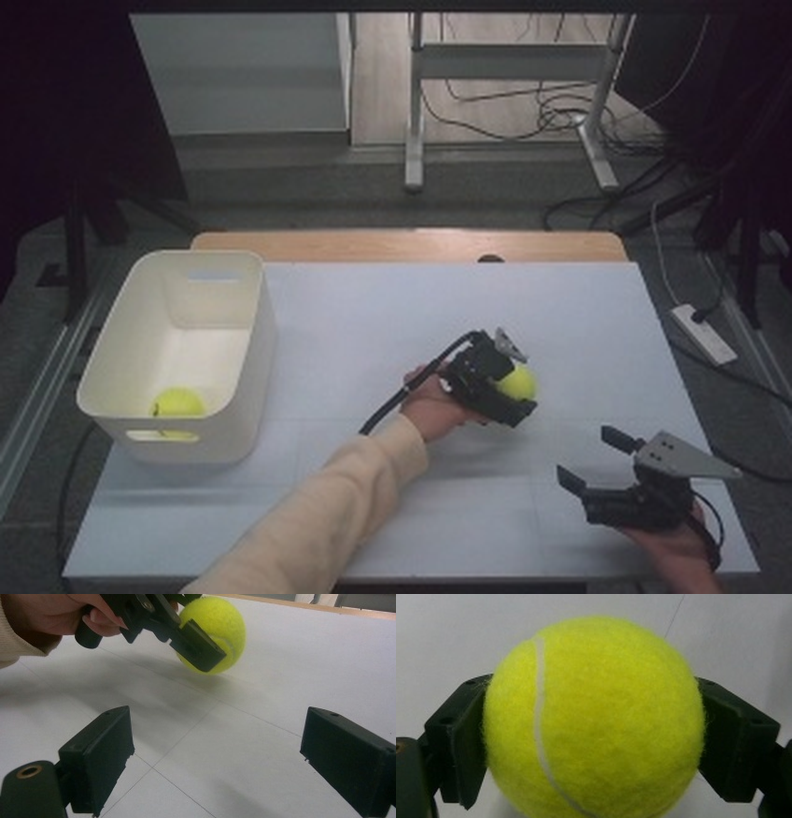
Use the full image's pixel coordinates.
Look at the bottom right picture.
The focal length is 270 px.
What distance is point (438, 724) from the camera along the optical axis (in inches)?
2.74

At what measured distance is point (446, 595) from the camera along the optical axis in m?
0.170

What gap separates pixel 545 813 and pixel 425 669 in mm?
131

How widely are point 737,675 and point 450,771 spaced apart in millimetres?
172

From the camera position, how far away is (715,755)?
89mm

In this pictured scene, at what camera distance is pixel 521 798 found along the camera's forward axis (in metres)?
0.060

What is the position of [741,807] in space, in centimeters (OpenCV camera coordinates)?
(7.5, 5.2, 14.3)

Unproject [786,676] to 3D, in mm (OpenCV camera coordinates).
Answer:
(122, -18, 184)

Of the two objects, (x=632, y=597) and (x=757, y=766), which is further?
(x=632, y=597)

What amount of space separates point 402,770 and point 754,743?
93mm

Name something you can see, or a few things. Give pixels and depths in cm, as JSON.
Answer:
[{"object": "ball", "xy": [594, 727], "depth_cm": 5.1}]

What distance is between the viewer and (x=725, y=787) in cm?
8.4

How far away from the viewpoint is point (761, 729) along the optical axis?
0.254 ft

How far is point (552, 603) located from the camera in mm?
181

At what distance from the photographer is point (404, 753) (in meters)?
0.067

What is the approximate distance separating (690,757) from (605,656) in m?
0.029

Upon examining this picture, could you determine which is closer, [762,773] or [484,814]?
[762,773]

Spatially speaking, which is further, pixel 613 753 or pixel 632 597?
pixel 632 597
